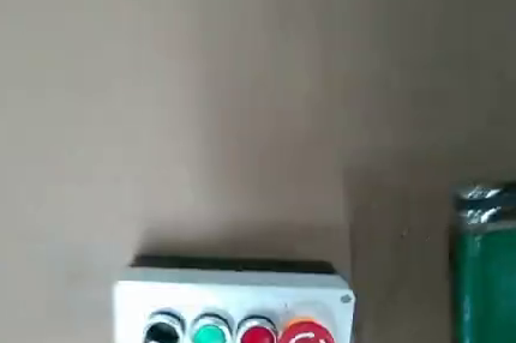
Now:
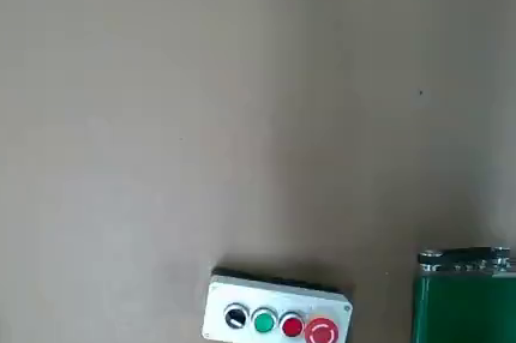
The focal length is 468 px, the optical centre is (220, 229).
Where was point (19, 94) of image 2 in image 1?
out of view
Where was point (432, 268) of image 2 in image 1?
[482, 217]
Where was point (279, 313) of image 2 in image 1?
[233, 321]
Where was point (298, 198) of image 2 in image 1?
[250, 130]
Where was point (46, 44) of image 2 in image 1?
out of view
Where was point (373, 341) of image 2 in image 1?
[395, 338]
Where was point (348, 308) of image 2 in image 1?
[348, 299]
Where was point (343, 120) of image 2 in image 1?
out of view
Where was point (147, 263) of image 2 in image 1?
[32, 260]
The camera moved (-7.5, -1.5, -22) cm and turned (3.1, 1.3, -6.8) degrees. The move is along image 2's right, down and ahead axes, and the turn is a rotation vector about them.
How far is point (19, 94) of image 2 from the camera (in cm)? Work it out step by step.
Same point in image 1: out of view, so can't triangulate
Estimated depth ≈ 57.1 cm
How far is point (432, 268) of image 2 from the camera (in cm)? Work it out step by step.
Same point in image 1: (482, 217)
Lens distortion: small
With the camera's turn undone = (482, 217) rotated by (-3.1, -1.3, 6.8) degrees = (467, 272)
Parallax in x = 467 - 432 = 35 px
Pixels from centre = 467 - 220 = 247 px
Depth = (focal length · move right - pixels from centre · move ahead) / parallax = (468 · (-7.5) - 247 · (-22)) / 35 = (-3510 - (-5434)) / 35 = 1924 / 35 = 55.0 cm
